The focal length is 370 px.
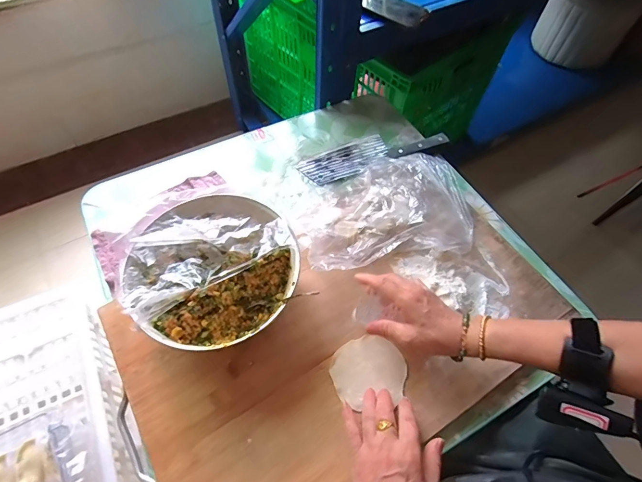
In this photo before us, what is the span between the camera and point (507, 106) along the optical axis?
5.034ft

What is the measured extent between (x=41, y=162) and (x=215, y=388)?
118.6 cm

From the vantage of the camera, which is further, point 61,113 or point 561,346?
point 61,113

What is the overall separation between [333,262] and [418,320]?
0.13 m

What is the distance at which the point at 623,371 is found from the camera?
307 millimetres

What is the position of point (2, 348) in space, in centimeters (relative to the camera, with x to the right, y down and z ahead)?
(-49.3, 16.7, 56.5)

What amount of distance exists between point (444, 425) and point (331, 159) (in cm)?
45.0

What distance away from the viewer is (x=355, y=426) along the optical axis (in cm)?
38.6

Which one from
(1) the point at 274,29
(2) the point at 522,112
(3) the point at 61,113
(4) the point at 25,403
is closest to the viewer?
(4) the point at 25,403

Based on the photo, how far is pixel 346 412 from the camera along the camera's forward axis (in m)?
0.40

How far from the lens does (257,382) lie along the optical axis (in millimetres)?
445

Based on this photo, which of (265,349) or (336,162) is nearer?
(265,349)

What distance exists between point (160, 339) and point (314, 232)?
0.23 metres

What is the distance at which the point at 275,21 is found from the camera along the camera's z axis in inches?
39.38

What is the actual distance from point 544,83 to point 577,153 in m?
0.36

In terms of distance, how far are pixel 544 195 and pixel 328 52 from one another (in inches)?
57.69

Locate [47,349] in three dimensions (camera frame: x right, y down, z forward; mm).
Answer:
(-430, 171, 574)

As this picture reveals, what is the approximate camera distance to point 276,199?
0.60 metres

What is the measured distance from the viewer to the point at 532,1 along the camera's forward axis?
1.15m

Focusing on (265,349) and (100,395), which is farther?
(100,395)

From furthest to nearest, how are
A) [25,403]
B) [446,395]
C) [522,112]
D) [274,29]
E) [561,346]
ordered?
[522,112] → [274,29] → [25,403] → [446,395] → [561,346]

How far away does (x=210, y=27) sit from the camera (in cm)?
111.7

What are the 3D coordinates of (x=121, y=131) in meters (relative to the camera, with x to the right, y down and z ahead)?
(-0.695, -0.378, 1.291)
